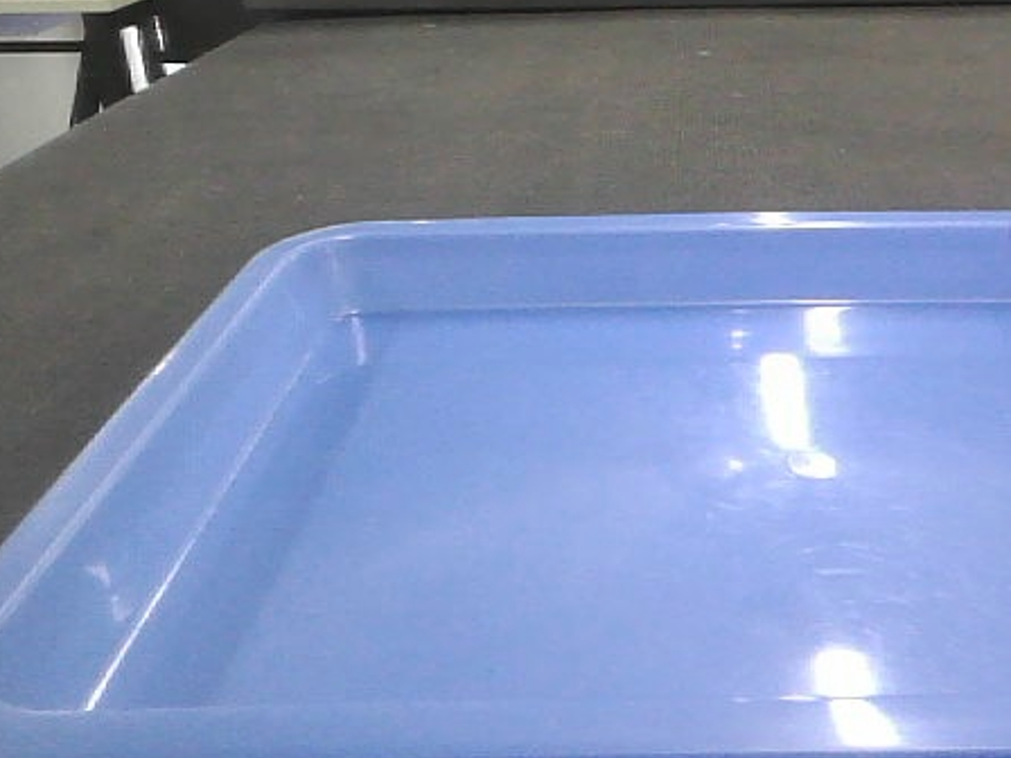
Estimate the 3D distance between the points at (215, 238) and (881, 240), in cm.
30.9
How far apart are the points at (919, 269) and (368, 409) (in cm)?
20.9
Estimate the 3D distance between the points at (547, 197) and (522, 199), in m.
0.013
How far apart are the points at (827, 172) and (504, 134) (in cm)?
20.0
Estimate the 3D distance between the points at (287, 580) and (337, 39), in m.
0.742
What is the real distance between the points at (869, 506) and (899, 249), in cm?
14.3
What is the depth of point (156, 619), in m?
0.271
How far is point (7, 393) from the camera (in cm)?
38.6
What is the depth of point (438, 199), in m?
0.559
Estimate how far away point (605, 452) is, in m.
0.338
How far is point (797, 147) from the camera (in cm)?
62.8
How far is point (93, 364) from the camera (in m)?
0.404
